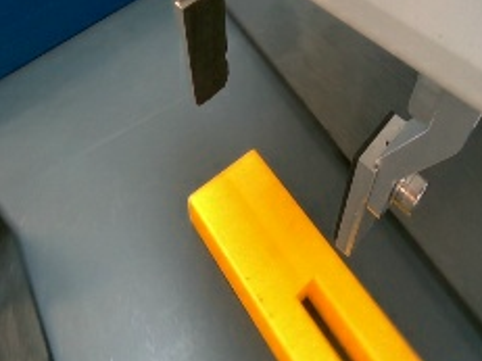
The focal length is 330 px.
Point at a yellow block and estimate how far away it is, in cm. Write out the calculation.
Position in the image: (272, 255)
Edge pixels: (274, 351), (361, 285)
Size in the image = √((361 - 274)² + (351 - 285)²) = 109 px
Physical size ≈ 5.5 cm
Depth = focal length · physical size / size in the image = 330 · 5.5 / 109 = 16.7 cm
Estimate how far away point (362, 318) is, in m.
0.171
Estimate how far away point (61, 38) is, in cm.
27.8
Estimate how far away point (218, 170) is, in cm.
23.2
